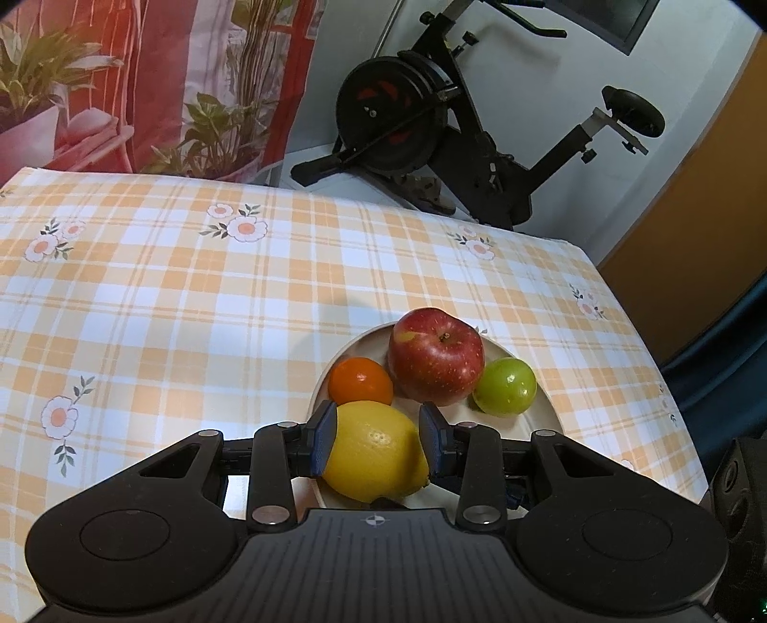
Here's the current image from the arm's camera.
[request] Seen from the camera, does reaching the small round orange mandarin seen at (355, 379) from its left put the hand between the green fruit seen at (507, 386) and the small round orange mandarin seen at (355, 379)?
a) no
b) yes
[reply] a
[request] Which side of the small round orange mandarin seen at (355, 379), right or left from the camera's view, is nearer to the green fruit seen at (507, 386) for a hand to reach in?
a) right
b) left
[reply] a
